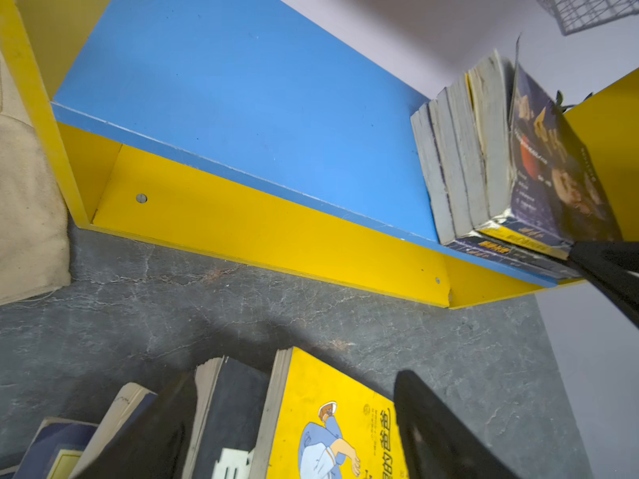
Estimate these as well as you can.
Q: Do you know how far the fingertips are from the yellow book at pixel x=338, y=414? Tell me briefly.
A: From the end effector fingertips to the yellow book at pixel x=338, y=414 it is 18.1 cm.
